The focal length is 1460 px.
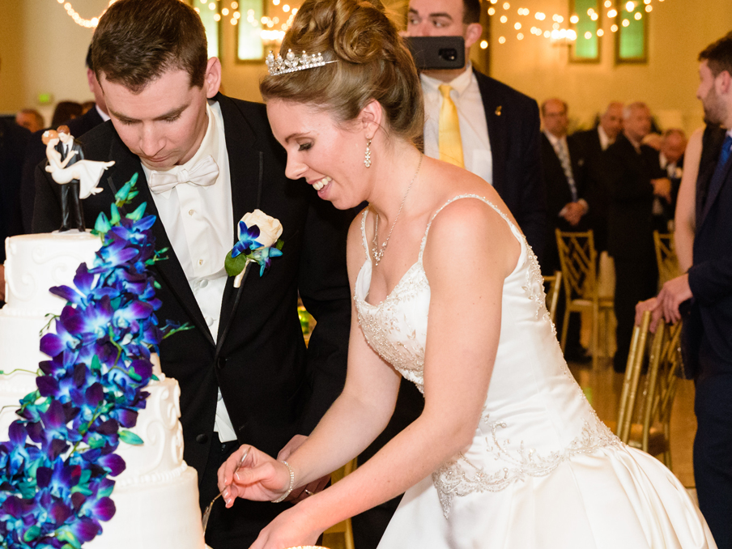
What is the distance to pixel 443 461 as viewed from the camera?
2.13 metres

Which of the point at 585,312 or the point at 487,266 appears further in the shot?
the point at 585,312

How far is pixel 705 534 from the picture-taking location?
239cm

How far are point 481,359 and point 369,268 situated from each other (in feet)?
1.13

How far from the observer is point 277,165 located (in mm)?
2712

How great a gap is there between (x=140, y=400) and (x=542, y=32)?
66.6 ft

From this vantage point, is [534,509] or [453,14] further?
[453,14]

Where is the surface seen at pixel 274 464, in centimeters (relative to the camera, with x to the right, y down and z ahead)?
(-13, 27, 209)

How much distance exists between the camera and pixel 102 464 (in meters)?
1.52

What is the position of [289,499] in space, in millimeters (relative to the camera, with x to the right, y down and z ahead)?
(-134, 394, 2559)

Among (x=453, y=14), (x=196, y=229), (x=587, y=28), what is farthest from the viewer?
(x=587, y=28)

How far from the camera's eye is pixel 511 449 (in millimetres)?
2313

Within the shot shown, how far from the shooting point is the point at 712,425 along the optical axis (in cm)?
426

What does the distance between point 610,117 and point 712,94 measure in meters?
6.47

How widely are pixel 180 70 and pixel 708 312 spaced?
7.96 ft

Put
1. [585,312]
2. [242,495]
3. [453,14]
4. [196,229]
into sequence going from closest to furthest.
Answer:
1. [242,495]
2. [196,229]
3. [453,14]
4. [585,312]

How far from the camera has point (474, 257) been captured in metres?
2.12

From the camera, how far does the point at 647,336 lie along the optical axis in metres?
4.53

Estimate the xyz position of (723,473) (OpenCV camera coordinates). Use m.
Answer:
(1.02, 0.57, 4.25)

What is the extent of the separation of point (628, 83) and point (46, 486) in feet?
67.0

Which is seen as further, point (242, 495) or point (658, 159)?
point (658, 159)

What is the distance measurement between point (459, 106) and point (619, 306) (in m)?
5.46

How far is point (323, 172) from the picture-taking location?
2198mm
